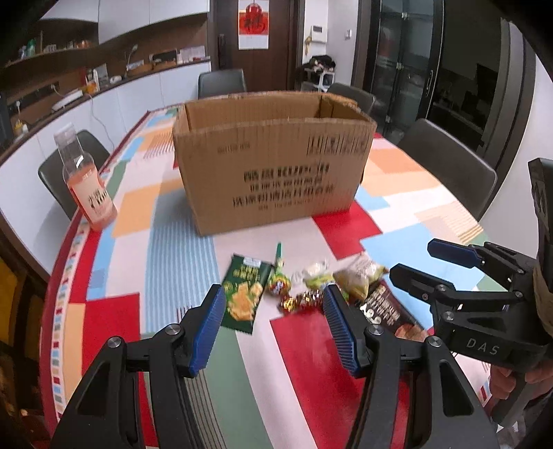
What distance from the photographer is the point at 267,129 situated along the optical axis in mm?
187

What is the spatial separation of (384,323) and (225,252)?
0.21 meters

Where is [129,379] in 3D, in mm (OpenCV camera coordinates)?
(-56, 55, 53)

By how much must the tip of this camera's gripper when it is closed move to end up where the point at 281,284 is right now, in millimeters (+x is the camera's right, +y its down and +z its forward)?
(8, 15, 83)

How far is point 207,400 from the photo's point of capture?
0.487ft

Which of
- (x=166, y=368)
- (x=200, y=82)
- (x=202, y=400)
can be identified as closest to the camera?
(x=166, y=368)

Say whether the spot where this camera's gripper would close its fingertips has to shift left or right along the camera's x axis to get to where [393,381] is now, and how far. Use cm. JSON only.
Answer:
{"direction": "right", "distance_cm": 3.8}

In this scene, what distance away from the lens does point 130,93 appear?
4.095 ft

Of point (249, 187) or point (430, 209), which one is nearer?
point (249, 187)

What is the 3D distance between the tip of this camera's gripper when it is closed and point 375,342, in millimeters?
75

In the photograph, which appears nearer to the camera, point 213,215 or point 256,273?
point 256,273

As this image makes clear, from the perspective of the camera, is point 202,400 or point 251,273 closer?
point 202,400

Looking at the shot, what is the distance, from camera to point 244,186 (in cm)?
23.5

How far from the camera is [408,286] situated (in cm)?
12.4

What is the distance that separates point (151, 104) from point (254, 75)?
1.18 metres

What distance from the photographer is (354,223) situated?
306 mm

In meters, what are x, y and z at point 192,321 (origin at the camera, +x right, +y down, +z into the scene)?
(-0.035, 0.038, 0.082)

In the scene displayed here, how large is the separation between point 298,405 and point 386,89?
2.04 m

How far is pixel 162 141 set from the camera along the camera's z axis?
0.53 m

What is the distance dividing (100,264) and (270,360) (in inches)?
10.94

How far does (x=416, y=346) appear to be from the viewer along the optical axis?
0.07 m

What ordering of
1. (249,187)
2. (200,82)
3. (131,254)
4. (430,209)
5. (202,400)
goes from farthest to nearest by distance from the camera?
1. (200,82)
2. (430,209)
3. (131,254)
4. (249,187)
5. (202,400)

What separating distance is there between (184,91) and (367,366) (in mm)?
2095

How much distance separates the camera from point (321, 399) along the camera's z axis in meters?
0.15

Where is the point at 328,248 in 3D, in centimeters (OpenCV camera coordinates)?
(7.2, 1.8, 27.4)

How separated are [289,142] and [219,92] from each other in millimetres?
1587

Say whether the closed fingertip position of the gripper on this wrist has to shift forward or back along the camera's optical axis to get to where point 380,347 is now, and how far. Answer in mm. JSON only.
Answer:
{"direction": "back", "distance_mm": 68}
